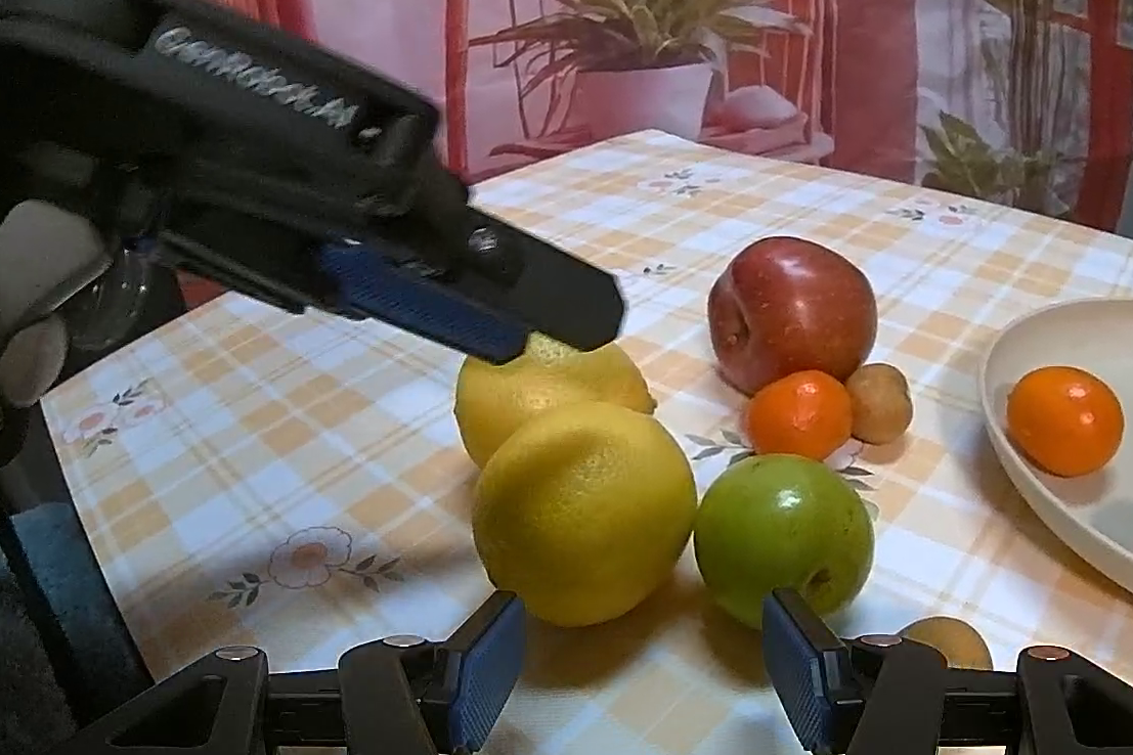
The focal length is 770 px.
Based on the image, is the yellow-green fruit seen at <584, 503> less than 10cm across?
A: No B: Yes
B: Yes

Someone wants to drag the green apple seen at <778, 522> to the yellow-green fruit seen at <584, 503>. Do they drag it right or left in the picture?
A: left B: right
A: left

